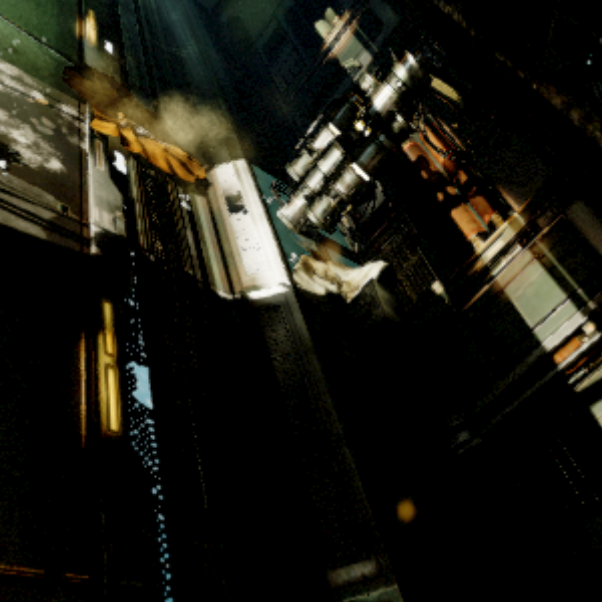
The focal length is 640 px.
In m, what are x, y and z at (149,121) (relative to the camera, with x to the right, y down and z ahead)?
(-1.86, -2.20, 8.94)

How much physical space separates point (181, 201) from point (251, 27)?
953cm

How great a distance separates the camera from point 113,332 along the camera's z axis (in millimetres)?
5078

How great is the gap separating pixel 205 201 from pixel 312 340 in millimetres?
2915

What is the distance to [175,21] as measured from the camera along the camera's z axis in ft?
45.0

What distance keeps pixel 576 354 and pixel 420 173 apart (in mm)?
4251

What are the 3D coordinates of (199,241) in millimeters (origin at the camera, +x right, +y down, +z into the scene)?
(-1069, -591, 7419)

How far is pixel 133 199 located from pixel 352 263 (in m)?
3.11

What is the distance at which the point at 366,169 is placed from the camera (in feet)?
24.5

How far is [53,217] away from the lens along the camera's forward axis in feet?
19.2

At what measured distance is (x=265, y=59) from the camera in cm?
1548

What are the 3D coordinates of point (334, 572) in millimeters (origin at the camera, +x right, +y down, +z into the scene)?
(238, 1950, 4353)

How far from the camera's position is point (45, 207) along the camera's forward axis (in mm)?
5894

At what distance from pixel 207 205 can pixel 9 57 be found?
2471 mm

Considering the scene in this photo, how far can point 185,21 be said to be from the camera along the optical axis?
44.7ft

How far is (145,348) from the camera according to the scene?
538 cm

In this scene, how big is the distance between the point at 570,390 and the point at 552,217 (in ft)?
6.86

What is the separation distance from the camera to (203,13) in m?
14.9
